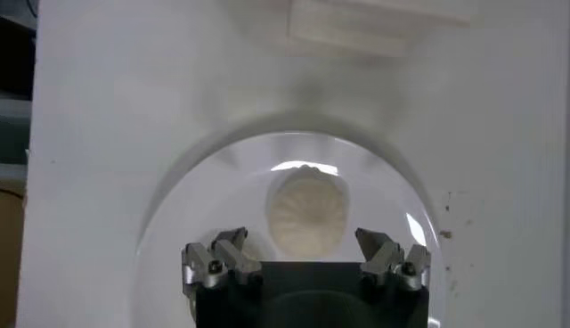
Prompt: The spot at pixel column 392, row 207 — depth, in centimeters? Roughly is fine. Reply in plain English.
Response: From the lens, the spot at pixel column 392, row 207 is about 31 cm away.

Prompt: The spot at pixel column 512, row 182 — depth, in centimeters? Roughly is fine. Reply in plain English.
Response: From the lens, the spot at pixel column 512, row 182 is about 33 cm away.

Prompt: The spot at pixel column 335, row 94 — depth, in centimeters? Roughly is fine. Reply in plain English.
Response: From the lens, the spot at pixel column 335, row 94 is about 31 cm away.

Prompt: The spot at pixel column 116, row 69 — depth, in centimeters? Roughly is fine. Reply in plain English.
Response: From the lens, the spot at pixel column 116, row 69 is about 29 cm away.

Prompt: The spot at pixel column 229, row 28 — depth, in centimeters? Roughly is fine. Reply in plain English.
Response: From the lens, the spot at pixel column 229, row 28 is about 30 cm away.

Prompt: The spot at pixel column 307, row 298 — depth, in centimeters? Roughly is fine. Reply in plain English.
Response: From the lens, the spot at pixel column 307, row 298 is about 13 cm away.

